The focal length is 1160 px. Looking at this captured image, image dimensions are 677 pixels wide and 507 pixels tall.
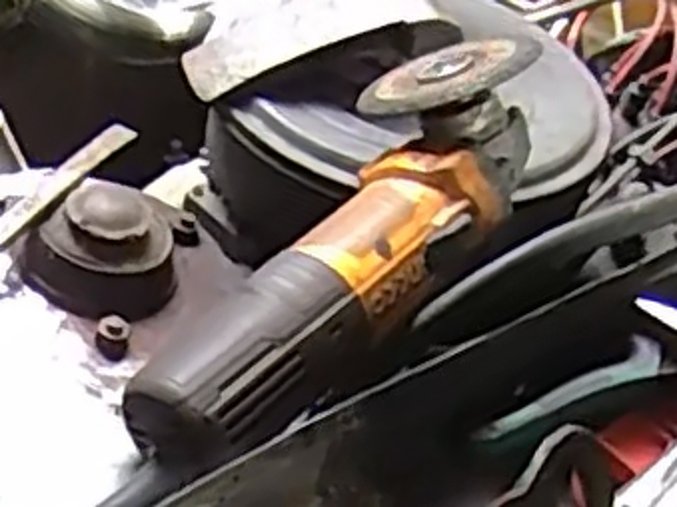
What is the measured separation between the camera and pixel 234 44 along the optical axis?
2.192 feet

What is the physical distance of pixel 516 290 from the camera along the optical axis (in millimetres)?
552

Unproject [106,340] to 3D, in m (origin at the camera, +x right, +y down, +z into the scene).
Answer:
(-0.104, 0.039, 0.510)

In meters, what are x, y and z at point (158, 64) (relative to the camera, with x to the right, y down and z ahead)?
(-0.130, -0.135, 0.814)

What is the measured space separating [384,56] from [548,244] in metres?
0.18

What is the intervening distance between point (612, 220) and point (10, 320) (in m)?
0.28

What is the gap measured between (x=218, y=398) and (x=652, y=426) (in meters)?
0.21

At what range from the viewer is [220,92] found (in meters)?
0.65

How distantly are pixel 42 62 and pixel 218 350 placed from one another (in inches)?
18.57

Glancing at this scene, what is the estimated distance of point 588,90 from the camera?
2.363ft

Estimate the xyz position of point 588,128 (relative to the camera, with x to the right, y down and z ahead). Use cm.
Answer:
(14.4, -7.4, 69.5)

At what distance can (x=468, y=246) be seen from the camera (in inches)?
21.46

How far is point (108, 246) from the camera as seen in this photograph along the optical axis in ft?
1.71

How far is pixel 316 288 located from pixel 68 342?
114mm

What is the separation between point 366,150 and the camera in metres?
0.63

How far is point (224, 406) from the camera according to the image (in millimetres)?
449

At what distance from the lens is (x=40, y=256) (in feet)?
1.72
